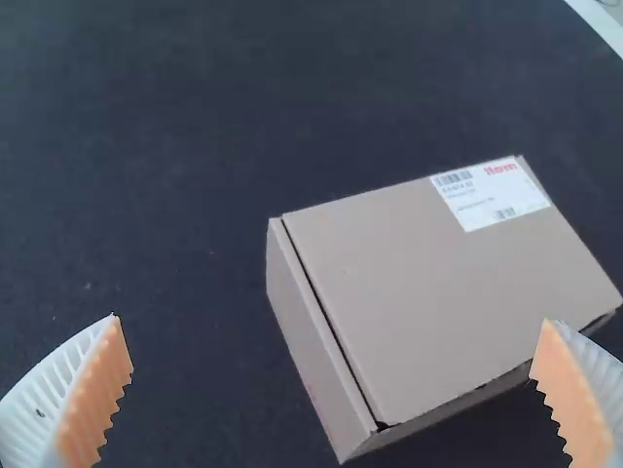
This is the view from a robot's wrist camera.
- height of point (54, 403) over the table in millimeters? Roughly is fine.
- 227 mm
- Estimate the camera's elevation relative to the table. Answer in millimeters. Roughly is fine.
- 328 mm
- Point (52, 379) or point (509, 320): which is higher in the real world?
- Point (52, 379)
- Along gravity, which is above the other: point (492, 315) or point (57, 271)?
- Point (492, 315)
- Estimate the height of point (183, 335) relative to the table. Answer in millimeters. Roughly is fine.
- 0 mm
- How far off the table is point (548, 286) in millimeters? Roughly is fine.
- 98 mm
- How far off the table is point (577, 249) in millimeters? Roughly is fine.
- 98 mm
